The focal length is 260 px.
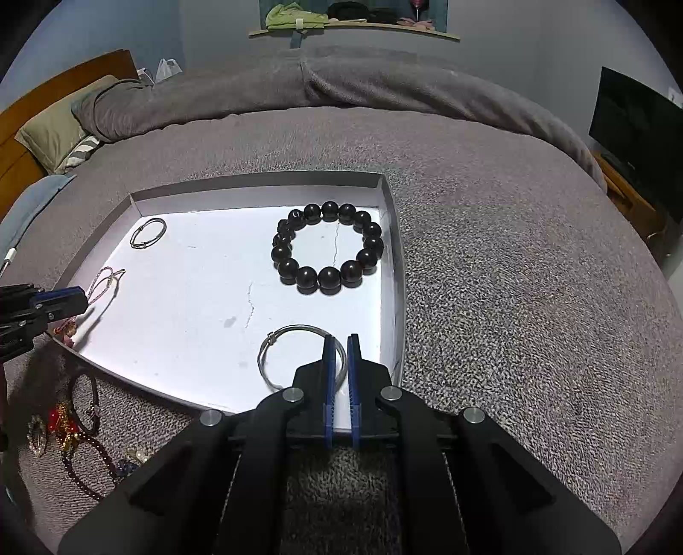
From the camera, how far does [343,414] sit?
11.8 cm

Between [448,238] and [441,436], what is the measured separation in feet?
0.548

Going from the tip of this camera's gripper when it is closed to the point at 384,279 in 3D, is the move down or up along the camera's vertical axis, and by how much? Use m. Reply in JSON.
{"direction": "up", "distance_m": 0.037}

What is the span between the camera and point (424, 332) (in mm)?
146

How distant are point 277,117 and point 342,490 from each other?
0.587 m

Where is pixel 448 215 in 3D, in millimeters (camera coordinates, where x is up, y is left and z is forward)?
(59, -99, 219)

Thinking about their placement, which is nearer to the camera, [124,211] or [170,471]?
[170,471]

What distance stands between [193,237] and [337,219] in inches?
5.28

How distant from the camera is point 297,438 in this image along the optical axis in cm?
6.6

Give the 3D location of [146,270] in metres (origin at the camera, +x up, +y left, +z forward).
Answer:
(0.009, 0.174, 0.193)

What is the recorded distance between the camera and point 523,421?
100 mm

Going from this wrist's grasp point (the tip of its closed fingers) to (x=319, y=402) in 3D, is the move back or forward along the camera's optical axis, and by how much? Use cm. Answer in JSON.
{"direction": "back", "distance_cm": 5.0}

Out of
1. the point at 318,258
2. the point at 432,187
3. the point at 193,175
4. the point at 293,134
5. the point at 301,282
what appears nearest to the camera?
the point at 301,282

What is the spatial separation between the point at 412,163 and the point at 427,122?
21.6 centimetres

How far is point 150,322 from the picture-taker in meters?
0.157

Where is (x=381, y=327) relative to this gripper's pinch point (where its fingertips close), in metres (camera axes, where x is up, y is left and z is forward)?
(0.009, -0.024, 0.021)

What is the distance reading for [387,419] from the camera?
0.235 ft

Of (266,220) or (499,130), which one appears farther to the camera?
(499,130)

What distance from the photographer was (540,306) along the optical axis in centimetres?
14.8

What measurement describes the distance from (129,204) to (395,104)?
0.528 meters

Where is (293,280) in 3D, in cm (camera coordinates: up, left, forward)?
(0.0, 3.1, 17.7)

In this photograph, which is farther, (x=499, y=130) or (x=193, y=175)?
(x=499, y=130)

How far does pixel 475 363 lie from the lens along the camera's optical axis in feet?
0.422

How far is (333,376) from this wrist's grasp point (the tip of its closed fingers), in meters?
0.036

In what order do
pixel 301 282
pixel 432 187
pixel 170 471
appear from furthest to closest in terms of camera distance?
pixel 432 187
pixel 301 282
pixel 170 471

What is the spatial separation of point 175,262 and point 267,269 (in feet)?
0.299

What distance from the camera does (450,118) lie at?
0.448 metres
